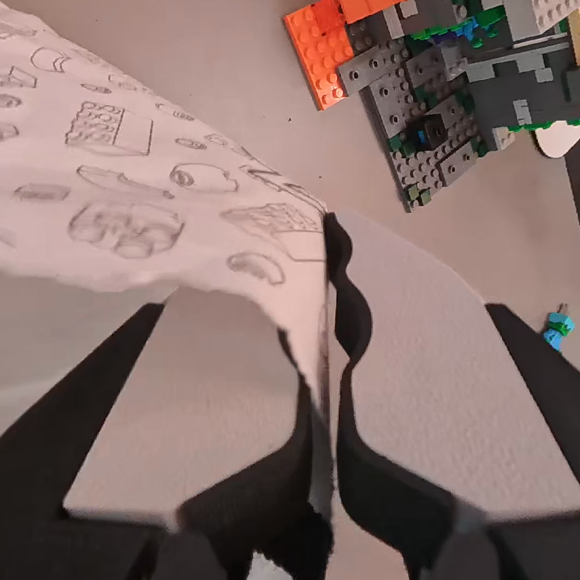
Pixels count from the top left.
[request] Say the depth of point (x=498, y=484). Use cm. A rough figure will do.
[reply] Point (x=498, y=484) sits about 7 cm away.
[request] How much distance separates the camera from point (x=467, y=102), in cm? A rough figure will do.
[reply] 33 cm or so.
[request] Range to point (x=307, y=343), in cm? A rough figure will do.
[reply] 9 cm or so.
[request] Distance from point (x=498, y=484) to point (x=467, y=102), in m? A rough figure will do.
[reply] I'd say 0.31 m.
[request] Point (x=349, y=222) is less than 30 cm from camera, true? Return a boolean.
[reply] true
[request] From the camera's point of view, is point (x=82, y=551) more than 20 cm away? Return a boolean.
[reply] false
